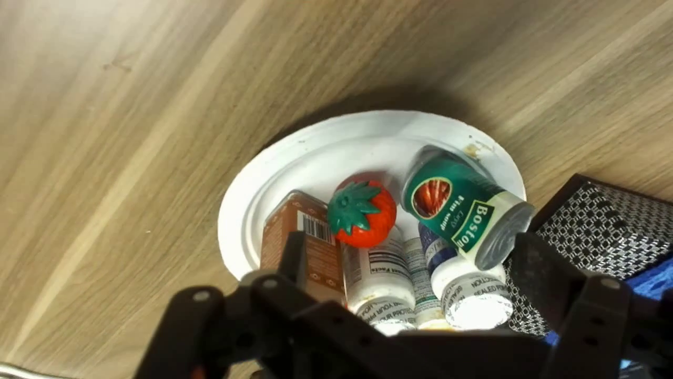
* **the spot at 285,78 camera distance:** 218 millimeters
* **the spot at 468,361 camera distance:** 87 millimeters
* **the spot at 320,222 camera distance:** 263 millimeters
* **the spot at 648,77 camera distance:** 227 millimeters
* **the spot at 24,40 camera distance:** 198 millimeters
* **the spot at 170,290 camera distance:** 342 millimeters
